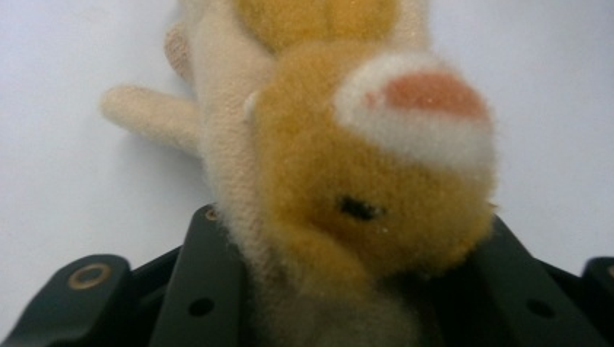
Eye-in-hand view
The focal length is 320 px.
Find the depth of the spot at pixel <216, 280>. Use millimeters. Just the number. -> 60
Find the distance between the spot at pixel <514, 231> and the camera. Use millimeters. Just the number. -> 120
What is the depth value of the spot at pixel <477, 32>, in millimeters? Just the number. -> 135
